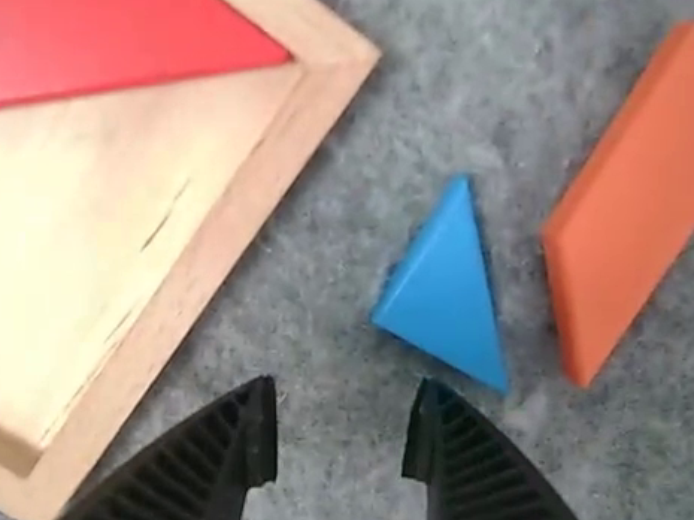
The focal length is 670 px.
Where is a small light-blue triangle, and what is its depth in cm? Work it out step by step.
Pixel: (436, 305)
Opposite edges: (378, 304), (486, 283)
Apparent size = √((486 − 378)² + (304 − 283)²) = 110 px
True size ≈ 2.3 cm
Depth = focal length × true size / apparent size = 670 × 2.3 / 110 = 14.0 cm
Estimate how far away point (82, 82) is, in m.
0.12
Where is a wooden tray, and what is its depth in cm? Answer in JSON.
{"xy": [32, 256], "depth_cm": 13.6}
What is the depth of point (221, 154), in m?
0.13
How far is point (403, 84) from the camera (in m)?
0.14
